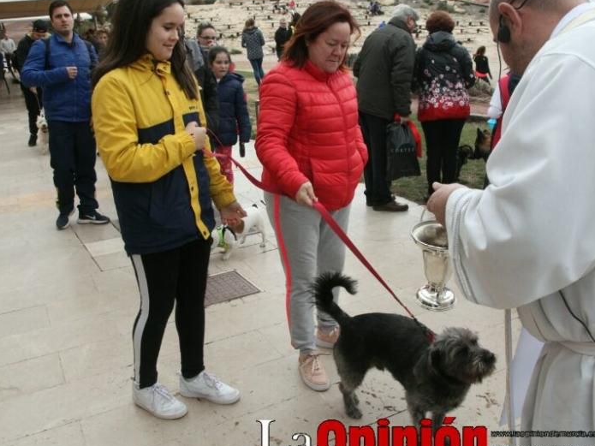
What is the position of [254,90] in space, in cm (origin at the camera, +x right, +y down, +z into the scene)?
(-131, -408, 1752)

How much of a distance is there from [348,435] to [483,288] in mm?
1778

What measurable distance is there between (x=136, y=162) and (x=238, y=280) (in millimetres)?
2469

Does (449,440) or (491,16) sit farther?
(449,440)

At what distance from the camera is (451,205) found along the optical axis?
57.6 inches

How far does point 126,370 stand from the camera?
11.8ft

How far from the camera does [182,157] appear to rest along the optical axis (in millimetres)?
2563

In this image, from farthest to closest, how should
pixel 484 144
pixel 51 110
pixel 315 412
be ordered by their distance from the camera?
pixel 484 144 > pixel 51 110 > pixel 315 412

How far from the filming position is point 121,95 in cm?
247

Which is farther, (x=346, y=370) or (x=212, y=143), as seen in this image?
(x=212, y=143)

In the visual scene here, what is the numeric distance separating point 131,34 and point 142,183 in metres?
0.65

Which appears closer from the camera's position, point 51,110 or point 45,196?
point 51,110

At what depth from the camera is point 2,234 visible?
20.4ft

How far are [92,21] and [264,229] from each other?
24.5 meters

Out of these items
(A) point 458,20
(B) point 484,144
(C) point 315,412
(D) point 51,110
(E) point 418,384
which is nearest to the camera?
(E) point 418,384

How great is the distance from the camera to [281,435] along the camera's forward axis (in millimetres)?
2979

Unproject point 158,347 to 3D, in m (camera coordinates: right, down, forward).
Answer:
(-0.72, 0.65, 3.04)

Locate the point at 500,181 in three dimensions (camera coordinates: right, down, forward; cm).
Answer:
(47, -10, 130)

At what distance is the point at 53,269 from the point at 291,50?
338 centimetres

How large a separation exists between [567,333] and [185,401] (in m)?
2.36

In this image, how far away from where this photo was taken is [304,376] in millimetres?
3352

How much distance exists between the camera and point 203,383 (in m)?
3.21

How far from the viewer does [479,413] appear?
3040 millimetres
